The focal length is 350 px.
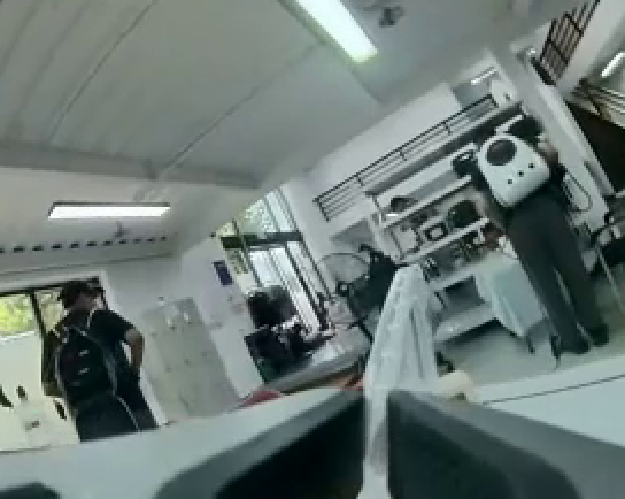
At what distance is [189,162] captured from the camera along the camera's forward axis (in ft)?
11.49

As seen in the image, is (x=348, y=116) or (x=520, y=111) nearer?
(x=520, y=111)

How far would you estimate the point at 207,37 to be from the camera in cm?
208.1

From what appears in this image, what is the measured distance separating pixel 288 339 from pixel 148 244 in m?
2.28

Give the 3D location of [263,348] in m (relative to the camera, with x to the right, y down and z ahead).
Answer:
(-0.690, 1.341, 4.766)

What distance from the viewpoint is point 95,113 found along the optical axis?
2.30 meters

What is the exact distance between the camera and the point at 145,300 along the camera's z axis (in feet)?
14.67

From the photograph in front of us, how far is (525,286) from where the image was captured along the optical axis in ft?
6.72

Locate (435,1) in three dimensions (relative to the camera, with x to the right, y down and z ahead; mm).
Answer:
(983, -2160, 2459)

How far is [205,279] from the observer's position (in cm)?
486.5

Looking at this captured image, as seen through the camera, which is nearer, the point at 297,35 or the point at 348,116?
the point at 297,35

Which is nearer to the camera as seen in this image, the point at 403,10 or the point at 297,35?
the point at 403,10

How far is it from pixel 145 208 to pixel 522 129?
3543 millimetres

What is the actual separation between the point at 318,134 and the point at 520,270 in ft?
9.22

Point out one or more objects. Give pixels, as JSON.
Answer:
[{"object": "thin film", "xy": [394, 316]}]

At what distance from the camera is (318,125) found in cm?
383.5

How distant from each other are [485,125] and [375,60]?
1.27 m

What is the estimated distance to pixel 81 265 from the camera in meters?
4.01
